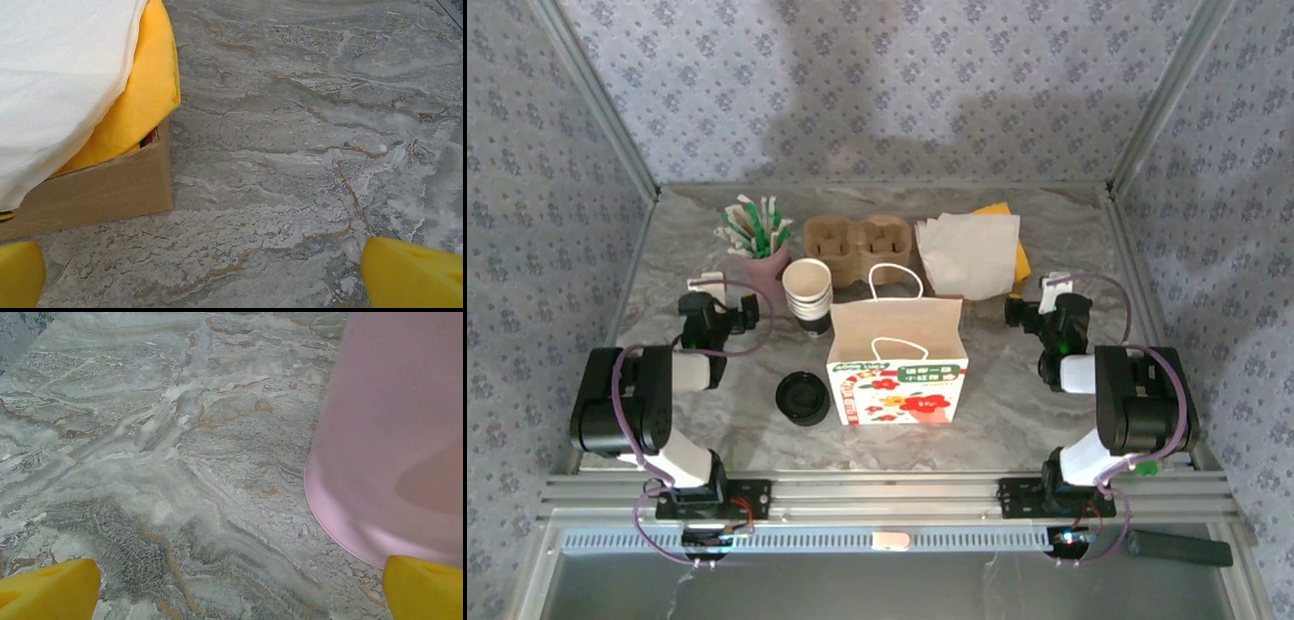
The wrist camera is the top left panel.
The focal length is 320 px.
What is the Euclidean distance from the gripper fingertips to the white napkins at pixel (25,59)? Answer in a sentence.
I'd put it at 13.3 centimeters.
